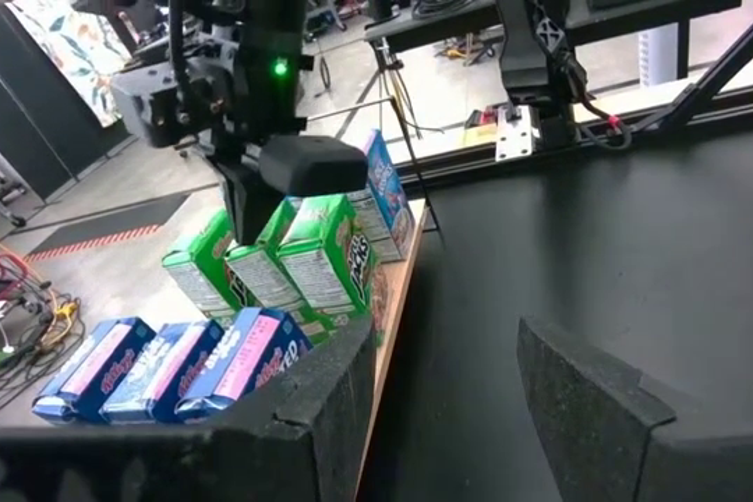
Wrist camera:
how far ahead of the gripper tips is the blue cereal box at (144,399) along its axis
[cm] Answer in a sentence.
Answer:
In the gripper's forward direction, the gap from the tips to the blue cereal box at (144,399) measures 11.4 cm.
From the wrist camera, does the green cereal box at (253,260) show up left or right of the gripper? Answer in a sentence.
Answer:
To grasp the green cereal box at (253,260), the jaws have to slide left.
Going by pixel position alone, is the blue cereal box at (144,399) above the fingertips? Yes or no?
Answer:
No.
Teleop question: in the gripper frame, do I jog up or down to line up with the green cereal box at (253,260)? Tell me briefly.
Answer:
It's down.
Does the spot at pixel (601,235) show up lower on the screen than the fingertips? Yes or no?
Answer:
No.
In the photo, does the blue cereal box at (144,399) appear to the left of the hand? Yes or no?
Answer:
Yes
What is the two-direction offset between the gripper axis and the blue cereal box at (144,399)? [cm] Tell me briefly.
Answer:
Go 16.0 cm left and 10.9 cm down.
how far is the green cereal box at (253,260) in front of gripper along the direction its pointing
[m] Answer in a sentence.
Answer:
The remaining forward travel before the fingers are even with the green cereal box at (253,260) is 0.233 m.
